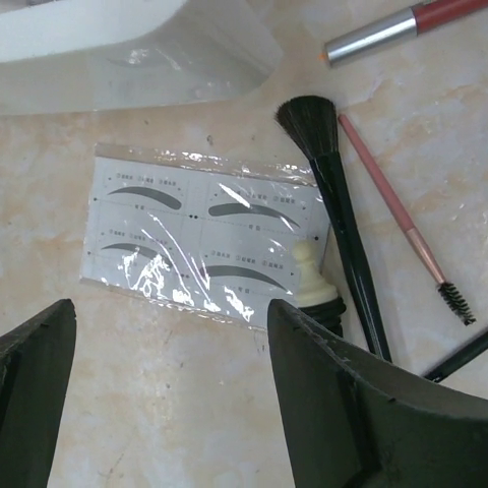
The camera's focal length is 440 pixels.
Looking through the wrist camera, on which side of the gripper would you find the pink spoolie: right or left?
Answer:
right
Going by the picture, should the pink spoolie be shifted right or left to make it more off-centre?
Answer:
right
